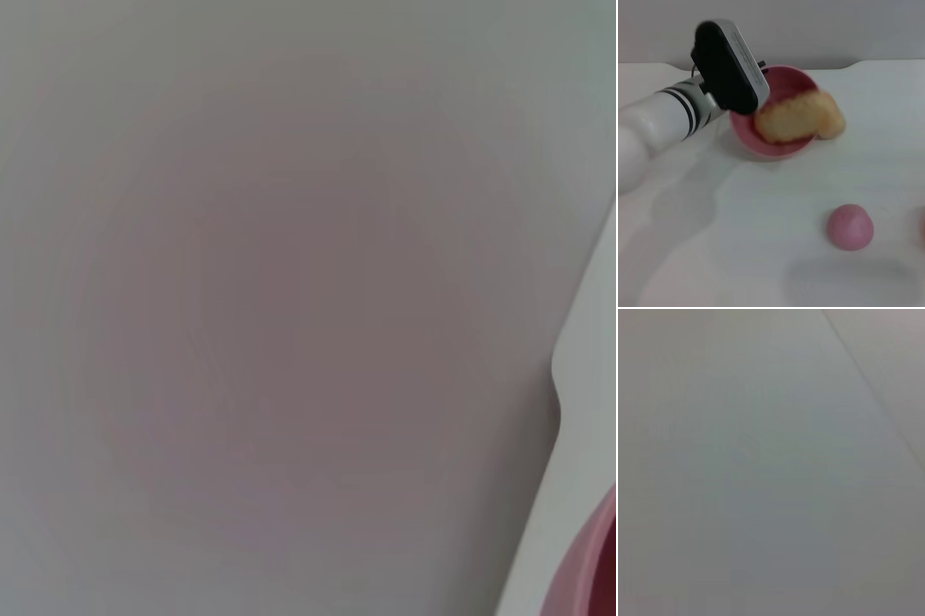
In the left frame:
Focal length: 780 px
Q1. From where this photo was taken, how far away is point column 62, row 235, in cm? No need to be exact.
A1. It's roughly 28 cm from the lens.

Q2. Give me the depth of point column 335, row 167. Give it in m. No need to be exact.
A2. Maybe 0.36 m.

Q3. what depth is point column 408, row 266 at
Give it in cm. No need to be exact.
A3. Looks like 38 cm.

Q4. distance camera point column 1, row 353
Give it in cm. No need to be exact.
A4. Depth: 27 cm.

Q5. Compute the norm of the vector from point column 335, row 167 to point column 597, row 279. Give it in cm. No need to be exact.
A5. 18 cm

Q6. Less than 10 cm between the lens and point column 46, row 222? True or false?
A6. False.

